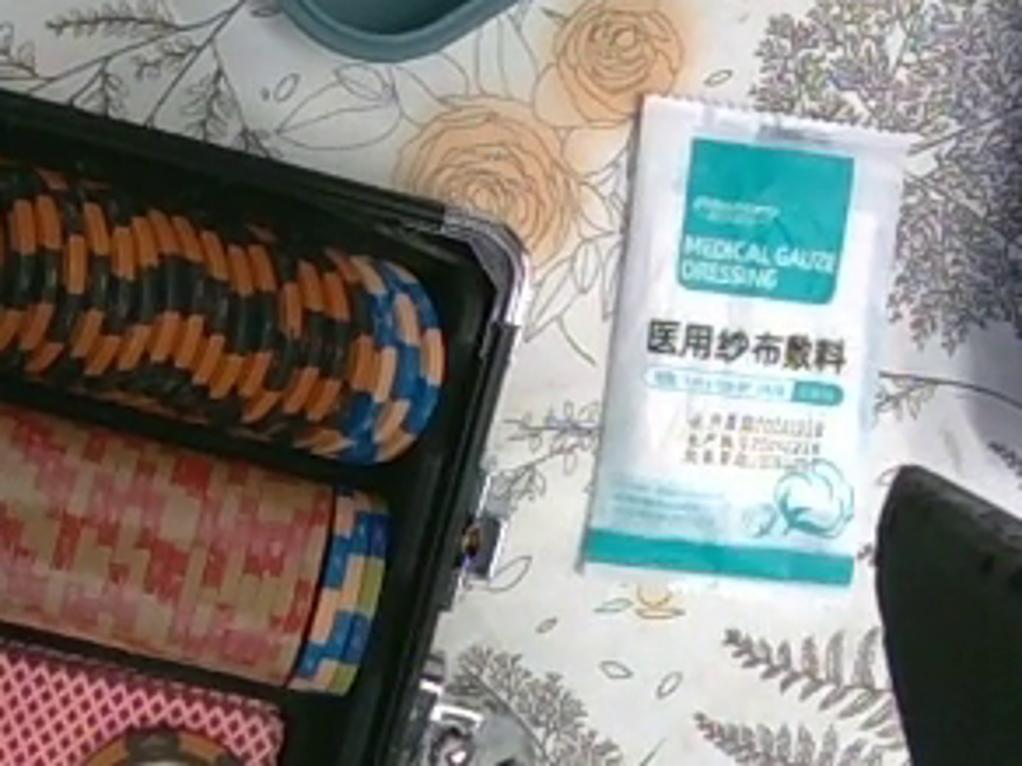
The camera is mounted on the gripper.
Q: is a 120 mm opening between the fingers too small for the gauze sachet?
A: No.
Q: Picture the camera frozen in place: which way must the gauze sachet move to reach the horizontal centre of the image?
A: left
